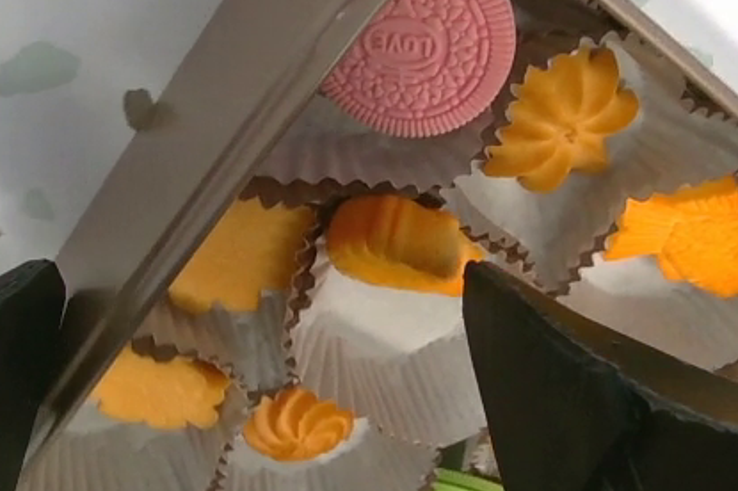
(1) In a horizontally flipped copy of this photo, is the orange fish at x=719, y=235 to the right or left of the orange cookie at x=390, y=242?
(a) left
(b) right
Solution: a
(2) In a left-right mirrored copy of the photo, which side of the swirl at x=292, y=426 is the orange fish at x=719, y=235 on, left or right?
(a) right
(b) left
Solution: b
